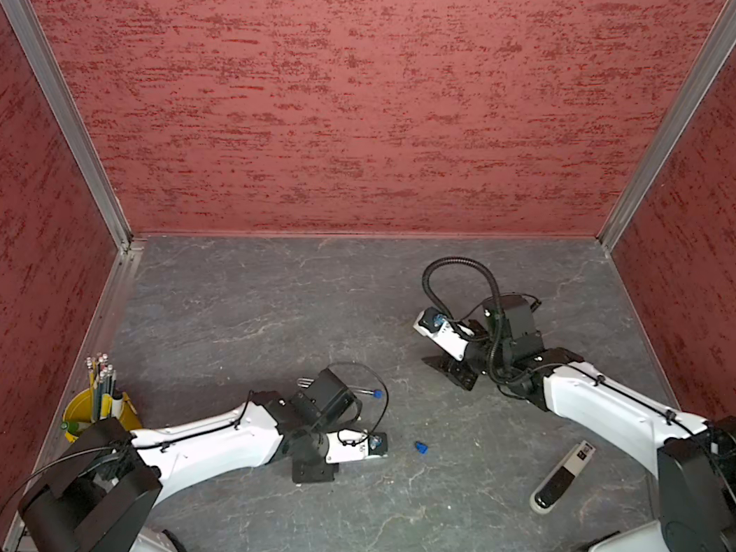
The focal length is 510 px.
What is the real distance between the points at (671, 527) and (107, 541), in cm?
51.4
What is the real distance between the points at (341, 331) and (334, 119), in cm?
43.1
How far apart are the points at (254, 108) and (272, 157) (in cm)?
11.2
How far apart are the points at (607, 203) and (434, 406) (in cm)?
65.5
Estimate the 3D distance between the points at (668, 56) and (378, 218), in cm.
64.4
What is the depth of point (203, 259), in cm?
119.4
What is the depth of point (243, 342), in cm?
104.2
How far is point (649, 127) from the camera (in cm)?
104.0
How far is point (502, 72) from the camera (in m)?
0.937
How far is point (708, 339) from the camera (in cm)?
93.6
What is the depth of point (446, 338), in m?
0.787
